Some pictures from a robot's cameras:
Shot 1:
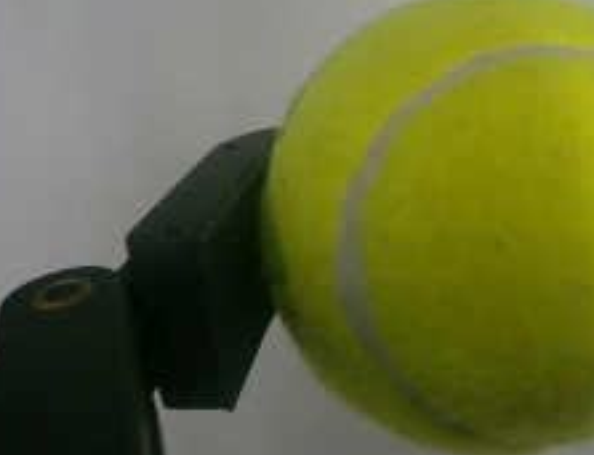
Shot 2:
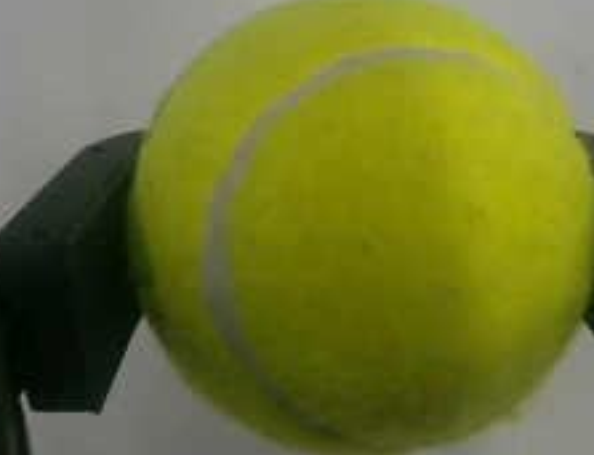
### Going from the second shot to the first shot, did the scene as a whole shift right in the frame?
Yes

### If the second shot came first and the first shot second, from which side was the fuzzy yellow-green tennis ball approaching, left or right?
Left

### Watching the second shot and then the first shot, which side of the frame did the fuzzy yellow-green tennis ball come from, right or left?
Left

